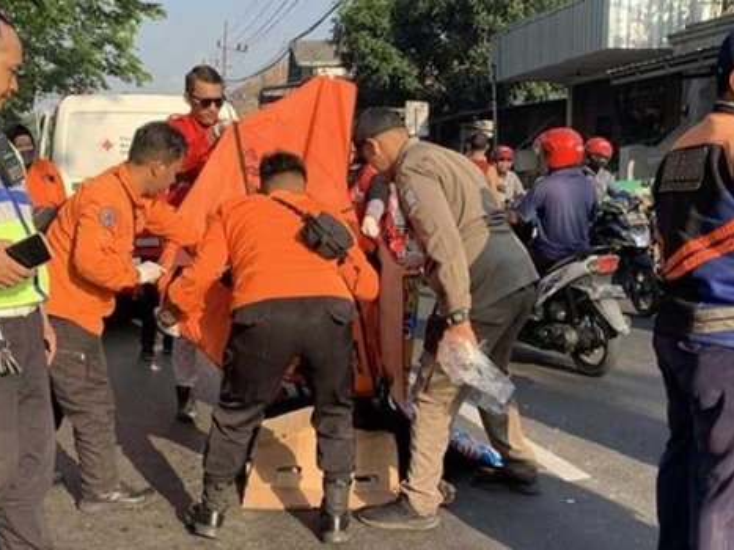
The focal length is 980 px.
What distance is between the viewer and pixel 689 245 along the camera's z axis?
2.77 meters

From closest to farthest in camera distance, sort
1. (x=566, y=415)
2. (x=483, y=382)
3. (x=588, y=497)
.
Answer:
(x=483, y=382) < (x=588, y=497) < (x=566, y=415)

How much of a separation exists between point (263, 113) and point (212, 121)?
64 centimetres

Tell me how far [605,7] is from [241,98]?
50.3 m

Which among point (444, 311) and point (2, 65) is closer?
point (2, 65)

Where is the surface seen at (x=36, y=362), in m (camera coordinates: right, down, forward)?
(-1.01, 0.27, 3.03)

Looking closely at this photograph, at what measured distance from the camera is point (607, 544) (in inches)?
153

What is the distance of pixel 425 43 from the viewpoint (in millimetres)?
28995

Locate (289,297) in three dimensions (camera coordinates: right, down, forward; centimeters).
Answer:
(-28, 8, 362)

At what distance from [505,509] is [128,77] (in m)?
27.5

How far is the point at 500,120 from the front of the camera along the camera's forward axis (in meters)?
29.6

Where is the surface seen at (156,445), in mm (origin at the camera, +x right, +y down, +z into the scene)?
(-1103, 894, 5168)

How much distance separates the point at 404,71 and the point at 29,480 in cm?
2678

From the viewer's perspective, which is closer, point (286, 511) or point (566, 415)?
point (286, 511)

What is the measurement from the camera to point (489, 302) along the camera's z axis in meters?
4.05

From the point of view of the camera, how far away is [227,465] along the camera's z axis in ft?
12.4

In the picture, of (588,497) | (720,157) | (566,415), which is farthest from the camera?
(566,415)

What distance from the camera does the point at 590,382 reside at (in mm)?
6691

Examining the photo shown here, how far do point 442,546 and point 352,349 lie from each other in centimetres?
85

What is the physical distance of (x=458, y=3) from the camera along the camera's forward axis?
2812cm

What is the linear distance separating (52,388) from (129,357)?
335 cm

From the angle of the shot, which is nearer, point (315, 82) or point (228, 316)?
point (228, 316)

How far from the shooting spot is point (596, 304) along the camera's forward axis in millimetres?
6749
